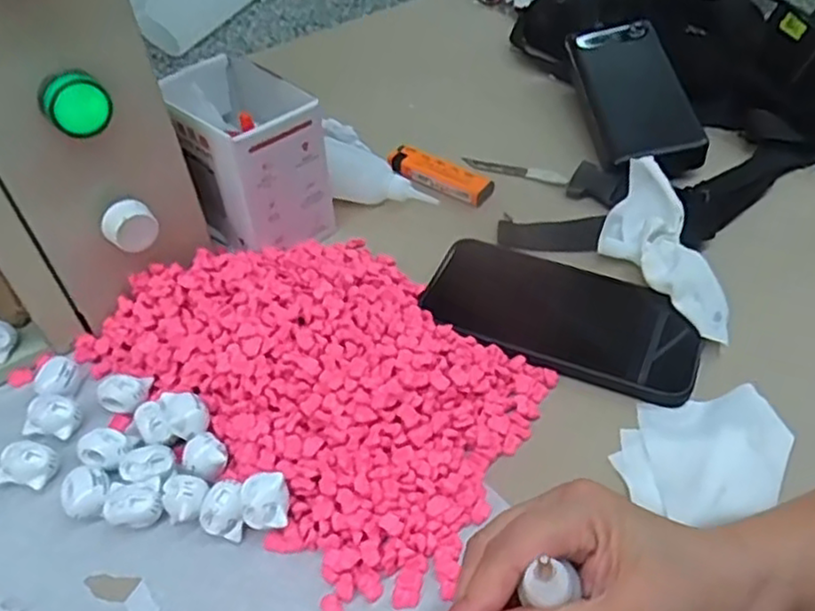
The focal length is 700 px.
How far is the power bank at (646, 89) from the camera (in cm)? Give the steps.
Opposite edges: (619, 25), (671, 177)
Physical size ~ 12.8 cm
Size in the image = sqrt((671 - 619)**2 + (177 - 25)**2) = 161 px
Distance = focal length * physical size / size in the image = 700 * 12.8 / 161 = 55.7 cm
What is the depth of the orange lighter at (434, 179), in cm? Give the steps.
Opposite edges: (388, 154), (491, 194)
Physical size ~ 8.0 cm
Size in the image = sqrt((491 - 388)**2 + (194 - 154)**2) = 110 px
Distance = focal length * physical size / size in the image = 700 * 8.0 / 110 = 50.9 cm
